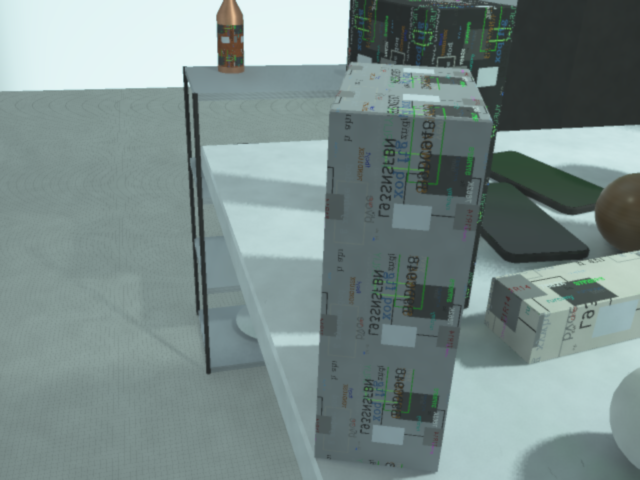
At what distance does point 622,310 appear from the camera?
1.321 feet

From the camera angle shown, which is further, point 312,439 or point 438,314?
point 312,439

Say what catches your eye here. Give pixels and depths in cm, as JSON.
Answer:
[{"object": "box", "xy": [396, 259], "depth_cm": 26.3}]

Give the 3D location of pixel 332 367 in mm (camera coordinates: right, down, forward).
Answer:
(6, 58, 290)

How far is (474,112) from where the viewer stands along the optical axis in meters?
0.243

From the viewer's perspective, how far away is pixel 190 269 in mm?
2225

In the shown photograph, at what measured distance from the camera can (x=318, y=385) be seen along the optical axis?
0.296 meters

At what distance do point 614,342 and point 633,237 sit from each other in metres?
0.128

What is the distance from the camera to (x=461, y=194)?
0.247m

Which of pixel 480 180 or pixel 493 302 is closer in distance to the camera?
pixel 480 180

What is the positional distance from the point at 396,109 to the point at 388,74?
6.5 cm

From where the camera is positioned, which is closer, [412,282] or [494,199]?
[412,282]

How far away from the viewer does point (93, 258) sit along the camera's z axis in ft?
7.450

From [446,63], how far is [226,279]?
1348 mm

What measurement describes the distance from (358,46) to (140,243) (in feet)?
6.957

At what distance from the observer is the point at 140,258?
2284 millimetres

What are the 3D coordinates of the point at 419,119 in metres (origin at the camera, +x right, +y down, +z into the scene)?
(0.037, -0.045, 0.237)

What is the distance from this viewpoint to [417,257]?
0.261 meters
